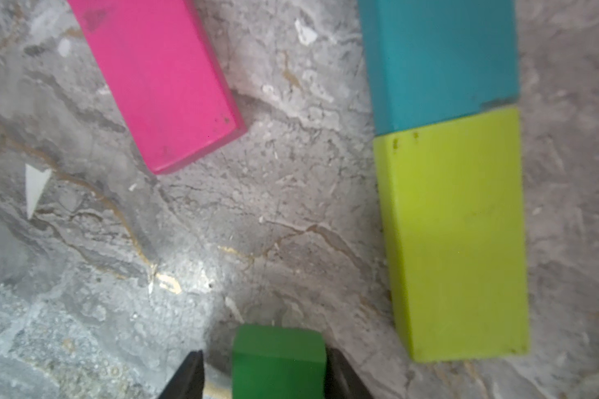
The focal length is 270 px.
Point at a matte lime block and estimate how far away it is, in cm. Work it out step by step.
Pixel: (449, 167)
Endpoints: (445, 122), (470, 358)
Span in pixels = √((470 - 445)² + (358 - 122)²) = 237 px
True span ≈ 6.0 cm
Depth = focal length · true span / span in pixels = 270 · 6.0 / 237 = 6.8 cm
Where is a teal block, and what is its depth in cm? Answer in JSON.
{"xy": [438, 25], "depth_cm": 6.3}
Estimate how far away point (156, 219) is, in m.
0.10
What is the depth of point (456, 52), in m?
0.06
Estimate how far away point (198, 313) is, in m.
0.10
